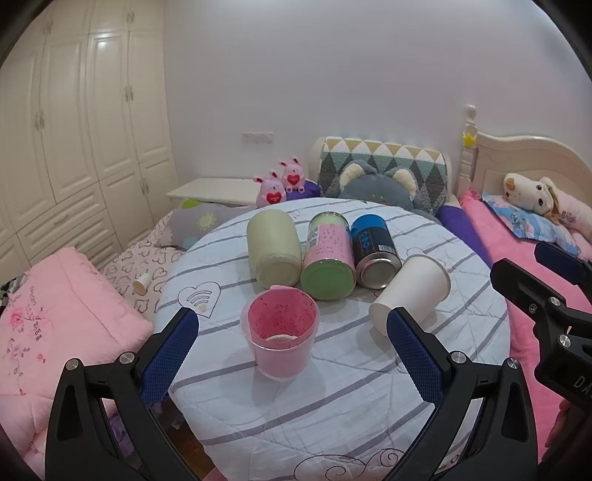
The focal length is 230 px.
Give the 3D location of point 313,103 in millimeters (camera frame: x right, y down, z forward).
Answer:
(132, -809, 1143)

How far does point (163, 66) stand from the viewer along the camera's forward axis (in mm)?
1318

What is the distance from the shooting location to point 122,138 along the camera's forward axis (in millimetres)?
1256

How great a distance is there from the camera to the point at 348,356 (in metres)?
0.208

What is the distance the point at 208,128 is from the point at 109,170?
2.750ft

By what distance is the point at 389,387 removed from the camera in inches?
6.66

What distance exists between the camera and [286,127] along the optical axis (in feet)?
4.234

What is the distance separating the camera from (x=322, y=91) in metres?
1.083

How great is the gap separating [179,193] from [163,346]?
64.67 inches

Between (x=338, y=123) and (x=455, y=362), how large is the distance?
1.328m

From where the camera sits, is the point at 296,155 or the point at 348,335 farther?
the point at 296,155

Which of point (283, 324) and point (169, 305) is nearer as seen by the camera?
point (283, 324)

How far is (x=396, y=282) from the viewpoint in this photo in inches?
8.82

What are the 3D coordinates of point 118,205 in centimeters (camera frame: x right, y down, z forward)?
(-133.5, -29.4, 138.0)

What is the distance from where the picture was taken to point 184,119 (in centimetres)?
154.1

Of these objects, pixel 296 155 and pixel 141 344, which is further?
pixel 296 155

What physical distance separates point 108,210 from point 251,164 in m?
1.161

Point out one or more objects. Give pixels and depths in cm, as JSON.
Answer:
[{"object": "round table", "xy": [333, 400], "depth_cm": 16.7}, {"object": "cream jar", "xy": [274, 252], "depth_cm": 27.8}, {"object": "white paper cup", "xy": [411, 292], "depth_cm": 20.5}, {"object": "pink plastic cup", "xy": [280, 333], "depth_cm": 23.1}, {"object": "blue can", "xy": [374, 252], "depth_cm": 26.8}, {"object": "pink-green can", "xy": [328, 259], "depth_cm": 25.3}]
